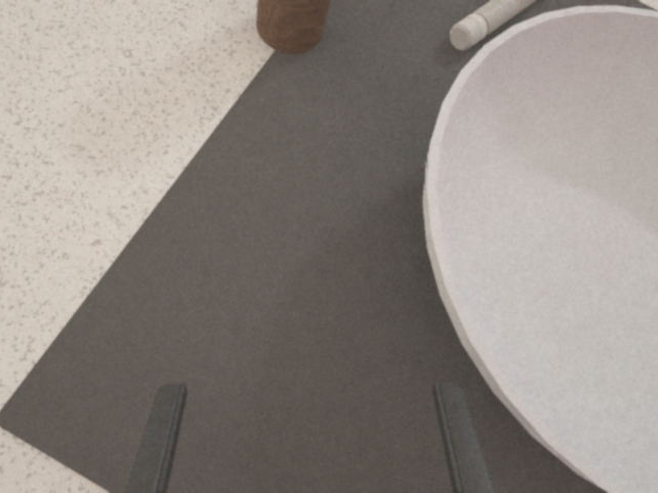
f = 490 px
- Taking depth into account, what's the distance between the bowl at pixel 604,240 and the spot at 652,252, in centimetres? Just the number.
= 2.1
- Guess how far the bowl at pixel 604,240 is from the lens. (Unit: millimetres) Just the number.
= 200
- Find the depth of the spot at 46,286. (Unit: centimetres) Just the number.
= 15.9
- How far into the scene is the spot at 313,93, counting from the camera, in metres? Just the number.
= 0.204
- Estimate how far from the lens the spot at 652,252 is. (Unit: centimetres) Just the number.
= 20.3
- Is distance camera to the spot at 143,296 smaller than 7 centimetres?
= No.
